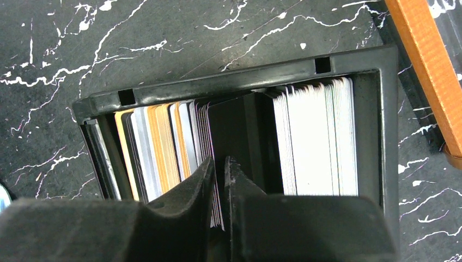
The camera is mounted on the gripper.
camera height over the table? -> 186 millimetres.
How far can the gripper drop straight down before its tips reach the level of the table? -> 43 millimetres.
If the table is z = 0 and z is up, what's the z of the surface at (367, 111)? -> 54 millimetres.
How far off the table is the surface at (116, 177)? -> 43 millimetres.
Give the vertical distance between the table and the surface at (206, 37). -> 0 millimetres.
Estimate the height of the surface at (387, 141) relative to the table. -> 60 millimetres.
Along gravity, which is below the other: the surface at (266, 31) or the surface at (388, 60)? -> The surface at (266, 31).
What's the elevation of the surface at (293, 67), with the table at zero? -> 60 millimetres.
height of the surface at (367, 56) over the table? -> 61 millimetres.
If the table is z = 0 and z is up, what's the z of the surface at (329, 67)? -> 61 millimetres.
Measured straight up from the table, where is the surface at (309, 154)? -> 53 millimetres.
